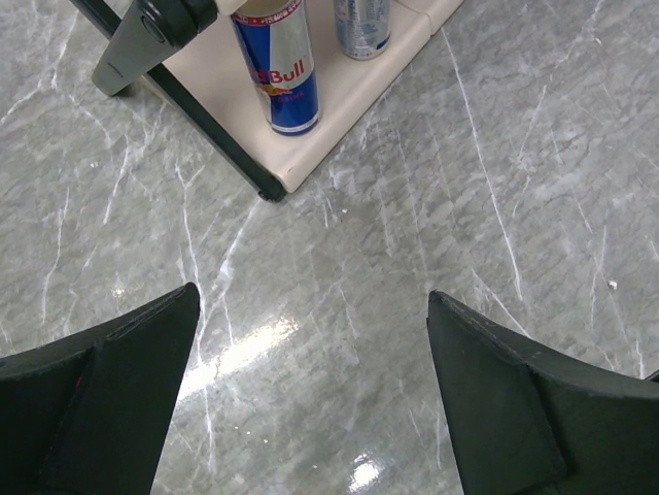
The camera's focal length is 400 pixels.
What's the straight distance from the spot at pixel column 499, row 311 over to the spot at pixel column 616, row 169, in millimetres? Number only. 184
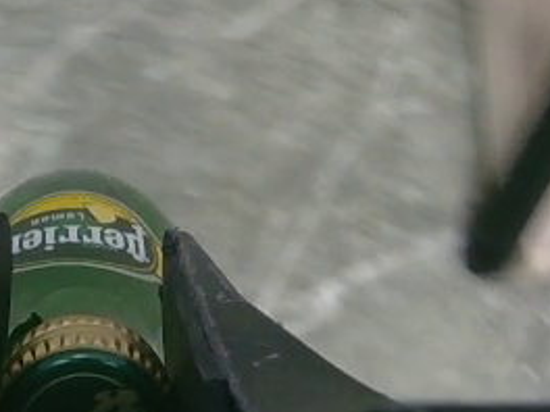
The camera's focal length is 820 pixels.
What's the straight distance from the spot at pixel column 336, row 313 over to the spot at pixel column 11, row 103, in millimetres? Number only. 181
